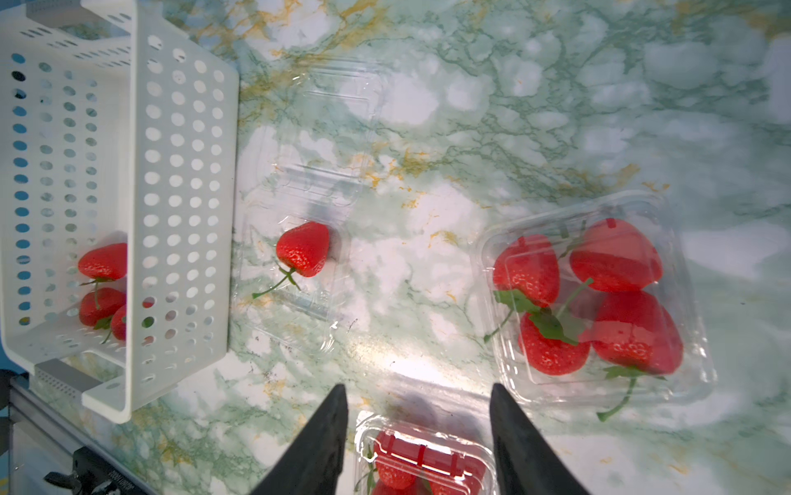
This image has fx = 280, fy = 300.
The axial distance from the jaws to the container at (602, 236) is three inches.
The sideways and vertical offset from the gripper's axis to the container at (602, 236) is four inches right and one inch up.
